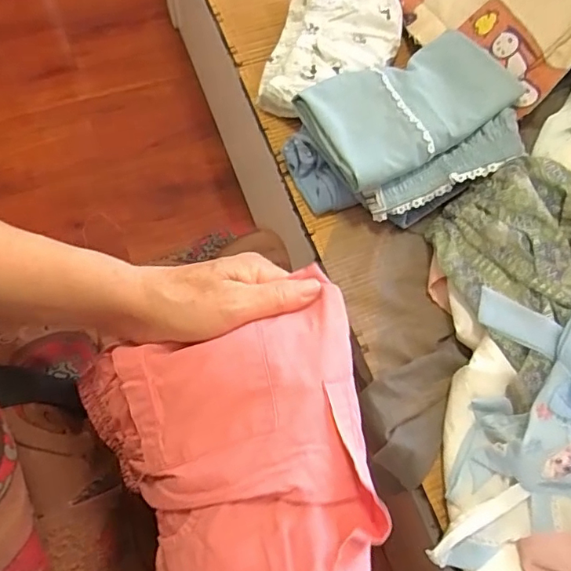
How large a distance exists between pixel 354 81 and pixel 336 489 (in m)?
0.53

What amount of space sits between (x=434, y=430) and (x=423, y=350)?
93mm

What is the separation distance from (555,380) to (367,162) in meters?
0.31

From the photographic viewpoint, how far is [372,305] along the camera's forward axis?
0.64m

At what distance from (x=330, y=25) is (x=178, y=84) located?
1.659 feet

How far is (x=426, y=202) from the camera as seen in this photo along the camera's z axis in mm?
647

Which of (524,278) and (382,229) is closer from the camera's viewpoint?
(524,278)

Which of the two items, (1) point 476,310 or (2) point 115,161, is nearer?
(1) point 476,310

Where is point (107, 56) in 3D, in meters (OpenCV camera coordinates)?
(-0.425, -0.547, 1.242)

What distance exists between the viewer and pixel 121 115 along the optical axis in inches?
47.26

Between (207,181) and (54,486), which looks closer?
(54,486)

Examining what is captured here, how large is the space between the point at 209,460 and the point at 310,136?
1.592ft

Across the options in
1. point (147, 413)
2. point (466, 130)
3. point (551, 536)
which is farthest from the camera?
point (466, 130)

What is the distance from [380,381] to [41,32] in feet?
3.92

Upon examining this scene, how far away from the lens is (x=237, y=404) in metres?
0.30

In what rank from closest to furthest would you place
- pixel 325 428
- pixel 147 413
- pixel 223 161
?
pixel 325 428
pixel 147 413
pixel 223 161

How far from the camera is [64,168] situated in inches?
48.59

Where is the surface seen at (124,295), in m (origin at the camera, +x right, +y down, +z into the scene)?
(-0.097, 0.006, 0.314)

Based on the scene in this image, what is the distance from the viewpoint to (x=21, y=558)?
0.24m

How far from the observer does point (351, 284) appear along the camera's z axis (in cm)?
66.2

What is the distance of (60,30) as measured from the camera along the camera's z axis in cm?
126.1

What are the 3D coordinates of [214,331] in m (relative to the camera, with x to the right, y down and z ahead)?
(-0.043, 0.028, 0.316)

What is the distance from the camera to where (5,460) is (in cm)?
25.3
